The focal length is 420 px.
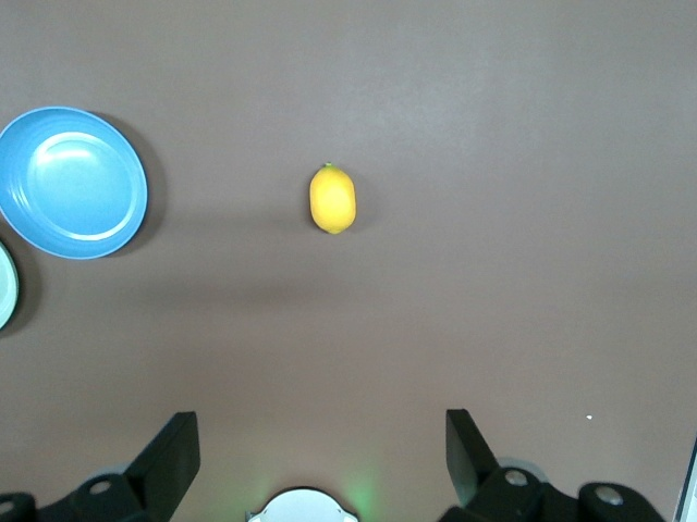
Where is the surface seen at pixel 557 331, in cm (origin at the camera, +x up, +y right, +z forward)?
(-10.6, 32.0, 65.1)

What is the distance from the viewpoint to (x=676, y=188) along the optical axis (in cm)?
60.1

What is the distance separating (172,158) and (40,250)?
0.775ft

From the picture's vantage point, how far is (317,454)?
0.69m

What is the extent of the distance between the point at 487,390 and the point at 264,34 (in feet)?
2.01

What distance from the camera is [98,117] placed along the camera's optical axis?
53.0 cm

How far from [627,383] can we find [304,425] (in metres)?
0.53

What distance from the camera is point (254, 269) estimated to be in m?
0.61

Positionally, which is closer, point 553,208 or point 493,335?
point 553,208

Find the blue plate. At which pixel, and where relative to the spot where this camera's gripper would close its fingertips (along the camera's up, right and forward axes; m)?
[72,182], offset (0.169, -0.365, 0.399)

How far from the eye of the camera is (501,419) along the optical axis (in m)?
0.69

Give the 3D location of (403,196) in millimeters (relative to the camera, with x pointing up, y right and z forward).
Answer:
(93, 73, 591)

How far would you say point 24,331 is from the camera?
0.62 m

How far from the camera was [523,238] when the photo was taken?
61.2 centimetres

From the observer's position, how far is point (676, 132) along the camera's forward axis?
1.906 feet

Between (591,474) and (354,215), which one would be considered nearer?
(354,215)

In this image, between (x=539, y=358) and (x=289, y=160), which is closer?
(x=289, y=160)

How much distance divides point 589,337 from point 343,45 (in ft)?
1.85
